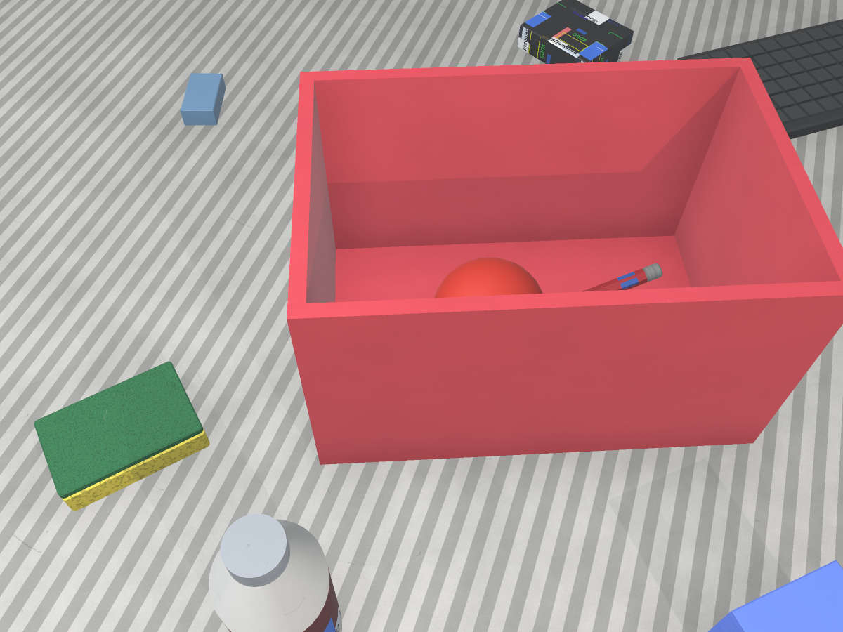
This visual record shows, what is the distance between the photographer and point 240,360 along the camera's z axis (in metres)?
0.59

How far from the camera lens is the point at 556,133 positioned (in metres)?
0.56

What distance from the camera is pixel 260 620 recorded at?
1.227 ft

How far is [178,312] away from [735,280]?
1.349ft

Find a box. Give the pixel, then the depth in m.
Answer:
(574,35), 0.781 m

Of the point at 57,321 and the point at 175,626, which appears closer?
the point at 175,626

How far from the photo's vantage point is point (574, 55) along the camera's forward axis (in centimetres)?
76.3

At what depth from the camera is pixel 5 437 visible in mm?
550

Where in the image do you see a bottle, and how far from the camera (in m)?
(272,579), 0.362 m

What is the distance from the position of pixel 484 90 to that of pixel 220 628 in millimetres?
379

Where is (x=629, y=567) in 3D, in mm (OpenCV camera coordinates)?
(131, 159, 498)

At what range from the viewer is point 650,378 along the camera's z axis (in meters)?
0.47

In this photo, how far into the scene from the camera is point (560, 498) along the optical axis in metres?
0.53

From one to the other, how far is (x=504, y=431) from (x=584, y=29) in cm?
46.5

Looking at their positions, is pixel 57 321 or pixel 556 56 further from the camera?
pixel 556 56

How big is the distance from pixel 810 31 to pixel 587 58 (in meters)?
0.24

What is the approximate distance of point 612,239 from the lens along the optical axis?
2.150 feet

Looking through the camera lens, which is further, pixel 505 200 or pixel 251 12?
pixel 251 12

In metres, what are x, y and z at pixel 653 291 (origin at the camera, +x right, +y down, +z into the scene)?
(0.121, -0.013, 0.412)
